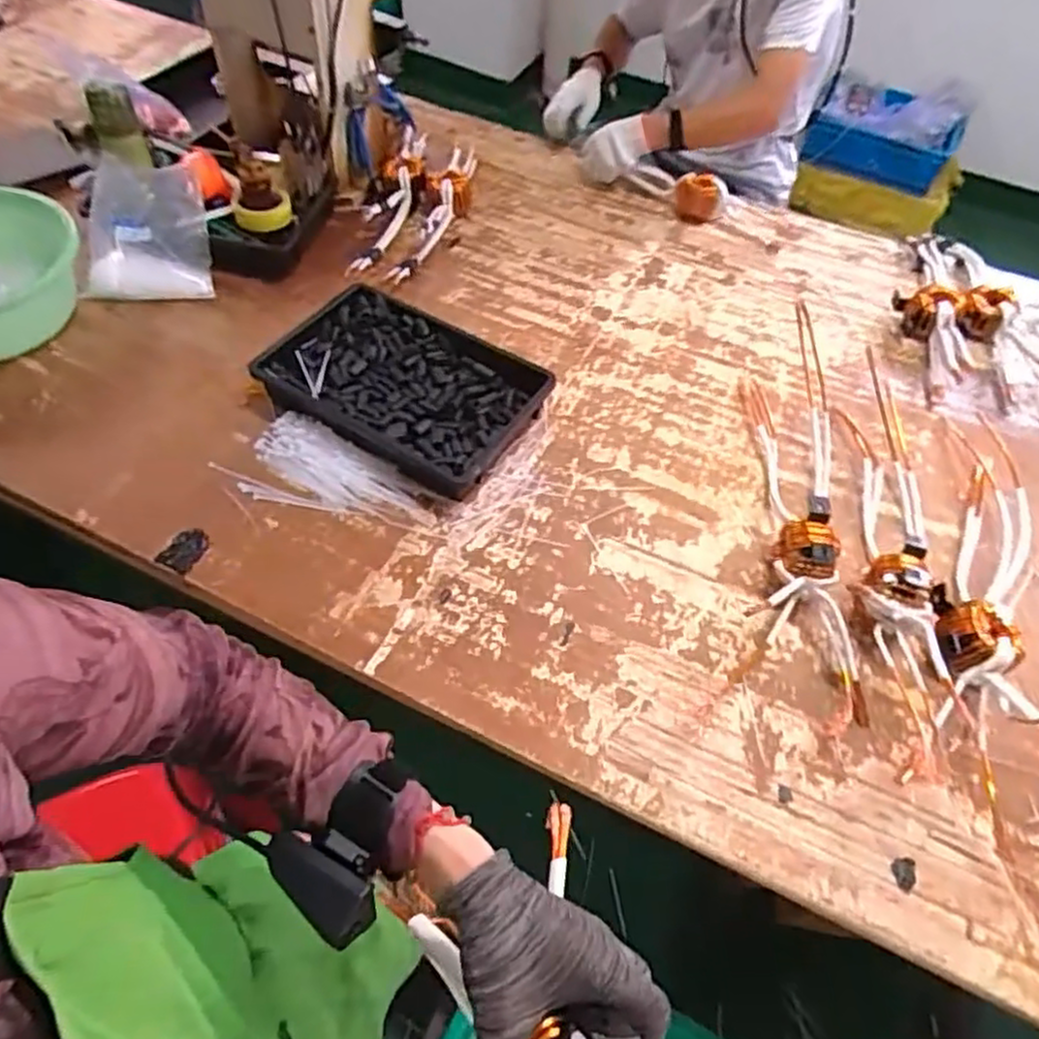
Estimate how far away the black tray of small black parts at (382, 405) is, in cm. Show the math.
Endpoints: (298, 327), (512, 443)
Actual span ≈ 35.4 cm
Span in the image = √((512 − 298)² + (443 − 327)²) = 243 px
Focal length ≈ 710 px
Depth = focal length × actual span / span in the image = 710 × 35.4 / 243 = 103.4 cm
